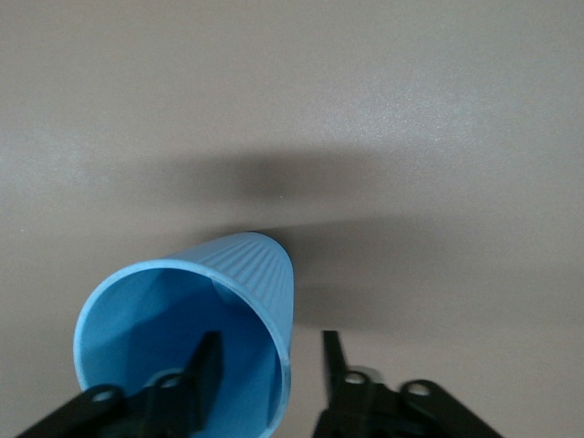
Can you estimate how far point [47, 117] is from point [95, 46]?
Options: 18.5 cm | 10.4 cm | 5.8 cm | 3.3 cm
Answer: 5.8 cm
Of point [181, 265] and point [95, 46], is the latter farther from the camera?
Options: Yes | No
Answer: Yes
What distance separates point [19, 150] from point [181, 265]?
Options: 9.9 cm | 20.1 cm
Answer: 20.1 cm
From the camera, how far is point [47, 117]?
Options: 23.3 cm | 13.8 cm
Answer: 23.3 cm
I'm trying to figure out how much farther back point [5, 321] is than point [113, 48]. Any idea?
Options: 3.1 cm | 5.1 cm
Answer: 5.1 cm
